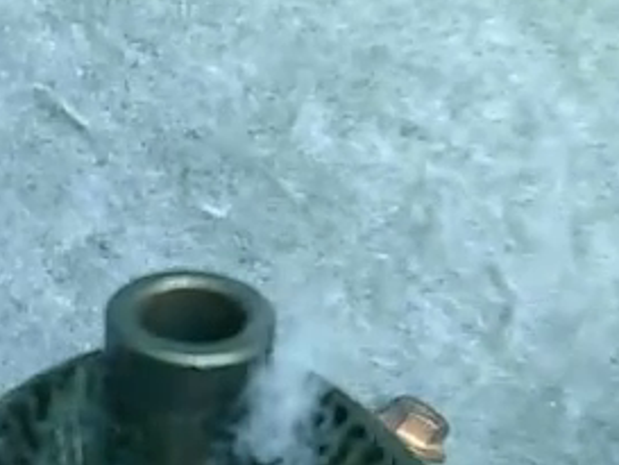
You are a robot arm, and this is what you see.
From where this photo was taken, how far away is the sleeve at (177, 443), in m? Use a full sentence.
The camera sees the sleeve at (177, 443) at a depth of 0.108 m.
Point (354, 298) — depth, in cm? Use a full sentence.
Point (354, 298) sits 26.3 cm from the camera.
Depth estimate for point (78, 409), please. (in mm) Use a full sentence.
Point (78, 409) has a depth from the camera of 112 mm.
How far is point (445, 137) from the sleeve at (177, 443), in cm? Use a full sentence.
The Euclidean distance from point (445, 137) to the sleeve at (177, 443) measures 16.6 cm.
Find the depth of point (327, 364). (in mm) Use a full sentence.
The camera sees point (327, 364) at a depth of 265 mm.
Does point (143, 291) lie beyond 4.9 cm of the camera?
yes
